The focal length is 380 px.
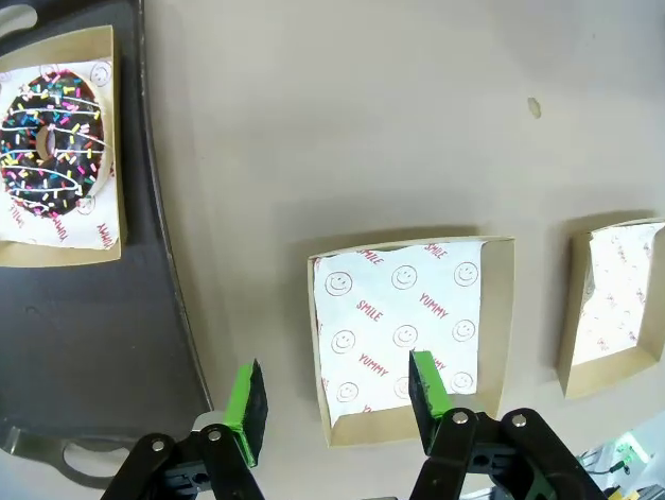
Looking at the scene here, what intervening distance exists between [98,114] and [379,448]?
1.041 ft

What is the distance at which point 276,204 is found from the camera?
240mm

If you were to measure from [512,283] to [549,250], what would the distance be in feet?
0.19

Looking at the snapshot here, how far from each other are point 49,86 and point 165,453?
216 mm

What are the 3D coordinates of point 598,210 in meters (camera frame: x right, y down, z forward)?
(0.213, -0.032, 0.255)

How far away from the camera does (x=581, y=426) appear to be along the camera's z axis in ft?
1.00

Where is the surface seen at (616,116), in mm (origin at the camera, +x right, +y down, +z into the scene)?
(232, -110, 238)

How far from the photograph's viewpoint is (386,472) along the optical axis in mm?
297

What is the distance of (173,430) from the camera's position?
0.890 feet

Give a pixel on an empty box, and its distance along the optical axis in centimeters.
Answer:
(407, 330), 26.6 centimeters

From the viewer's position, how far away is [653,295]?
277 mm

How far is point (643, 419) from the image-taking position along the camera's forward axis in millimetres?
319

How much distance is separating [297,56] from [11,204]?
0.23 meters

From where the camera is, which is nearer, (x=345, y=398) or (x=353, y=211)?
(x=353, y=211)

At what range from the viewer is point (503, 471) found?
0.289 feet

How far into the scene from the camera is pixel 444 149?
0.783 feet

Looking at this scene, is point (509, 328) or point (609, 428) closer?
point (509, 328)
